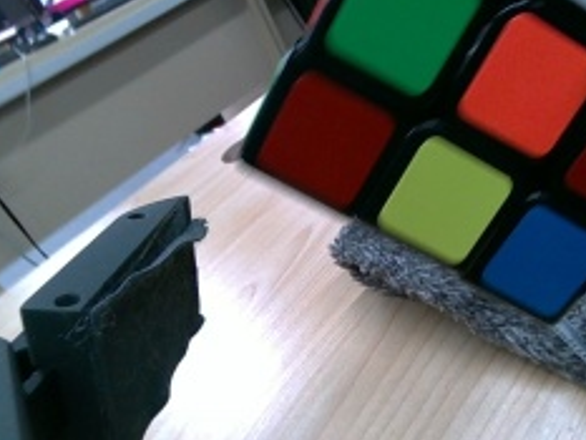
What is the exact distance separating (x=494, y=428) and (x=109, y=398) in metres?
0.141

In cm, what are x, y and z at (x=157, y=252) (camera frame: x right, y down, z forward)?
(-2.2, 0.5, 9.1)

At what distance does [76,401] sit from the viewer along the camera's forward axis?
7.3cm

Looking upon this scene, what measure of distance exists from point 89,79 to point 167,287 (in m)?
1.621

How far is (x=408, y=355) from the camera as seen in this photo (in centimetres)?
21.4

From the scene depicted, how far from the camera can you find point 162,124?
5.667ft

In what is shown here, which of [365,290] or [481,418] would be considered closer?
[481,418]

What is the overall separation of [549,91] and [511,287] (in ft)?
0.114

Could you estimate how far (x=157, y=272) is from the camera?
86 mm

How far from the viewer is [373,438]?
0.631 ft

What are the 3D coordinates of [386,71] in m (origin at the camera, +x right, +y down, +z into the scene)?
(0.015, -0.023, 0.085)

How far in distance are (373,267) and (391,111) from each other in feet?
0.468

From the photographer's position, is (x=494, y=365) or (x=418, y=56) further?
(x=494, y=365)

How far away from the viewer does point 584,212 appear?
0.085 m

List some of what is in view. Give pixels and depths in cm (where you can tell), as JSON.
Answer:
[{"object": "cube", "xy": [458, 109], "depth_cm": 8.4}, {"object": "cloth", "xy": [496, 308]}]

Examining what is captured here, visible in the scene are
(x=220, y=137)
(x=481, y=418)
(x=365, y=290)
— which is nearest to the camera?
(x=481, y=418)

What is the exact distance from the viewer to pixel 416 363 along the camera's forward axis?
8.25 inches

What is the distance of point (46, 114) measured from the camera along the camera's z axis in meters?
1.510
